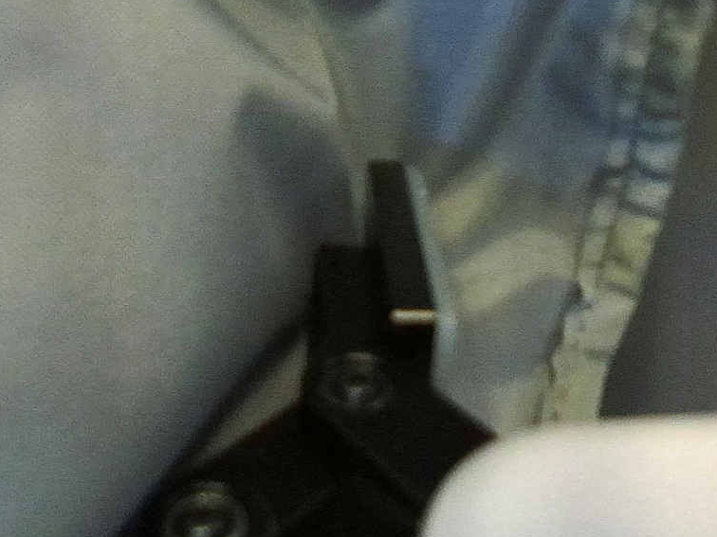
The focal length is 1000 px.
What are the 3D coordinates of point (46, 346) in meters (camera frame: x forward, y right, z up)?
(0.098, -0.031, -0.008)

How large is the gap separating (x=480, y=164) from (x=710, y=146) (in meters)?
0.403

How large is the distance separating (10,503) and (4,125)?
37 millimetres

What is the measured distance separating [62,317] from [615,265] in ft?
0.309

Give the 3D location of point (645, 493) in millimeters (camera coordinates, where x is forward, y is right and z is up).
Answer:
(76, 21, -17)

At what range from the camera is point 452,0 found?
0.517 ft

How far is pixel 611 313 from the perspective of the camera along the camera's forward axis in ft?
0.530

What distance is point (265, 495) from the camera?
0.324 feet

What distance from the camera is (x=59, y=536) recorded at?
0.096 m

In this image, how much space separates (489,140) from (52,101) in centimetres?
8.2

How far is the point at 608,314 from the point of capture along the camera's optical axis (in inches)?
6.37

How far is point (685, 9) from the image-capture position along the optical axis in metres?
0.153

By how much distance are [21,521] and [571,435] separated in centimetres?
5.1

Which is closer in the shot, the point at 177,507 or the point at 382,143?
the point at 177,507

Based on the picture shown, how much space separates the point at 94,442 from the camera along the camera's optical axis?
0.100 m

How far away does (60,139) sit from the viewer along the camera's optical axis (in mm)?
102

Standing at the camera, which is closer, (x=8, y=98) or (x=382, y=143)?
(x=8, y=98)

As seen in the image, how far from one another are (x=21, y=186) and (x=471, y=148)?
8.6 centimetres

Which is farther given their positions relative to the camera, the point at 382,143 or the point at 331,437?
the point at 382,143

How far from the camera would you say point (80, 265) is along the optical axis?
0.102 m

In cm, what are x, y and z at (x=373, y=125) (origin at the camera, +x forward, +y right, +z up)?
(16.4, 0.2, 2.4)
